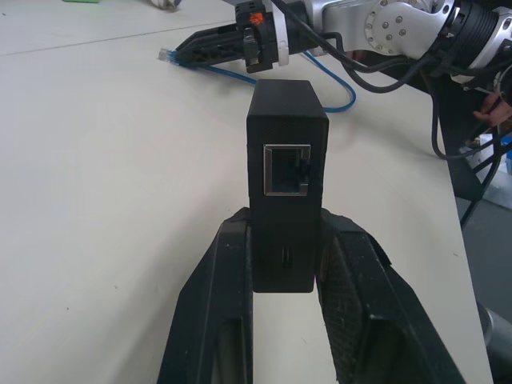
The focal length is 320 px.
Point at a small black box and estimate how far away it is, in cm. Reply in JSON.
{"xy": [286, 119], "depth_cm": 7.7}
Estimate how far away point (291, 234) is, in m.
0.086
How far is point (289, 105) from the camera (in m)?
0.085
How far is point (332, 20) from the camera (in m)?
0.294
